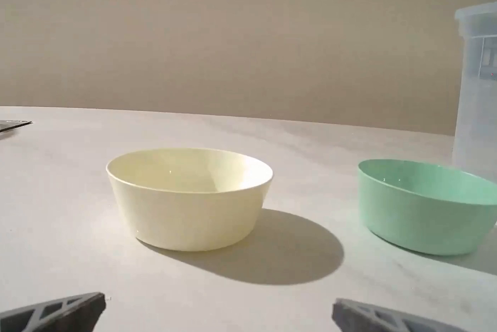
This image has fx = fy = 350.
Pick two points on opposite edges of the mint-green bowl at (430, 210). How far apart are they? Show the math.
Actual span ≈ 9.8 cm
Edge pixels: (358, 194), (496, 222)
Span in pixels = √((496 - 358)² + (222 - 194)²) = 141 px
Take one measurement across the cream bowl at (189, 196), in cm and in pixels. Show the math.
Actual span ≈ 9.6 cm
Edge pixels: (116, 198), (263, 201)
Span in pixels = √((263 - 116)² + (201 - 198)²) = 147 px
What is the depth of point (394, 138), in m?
0.759
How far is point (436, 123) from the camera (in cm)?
116.1
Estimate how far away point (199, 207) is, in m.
0.203
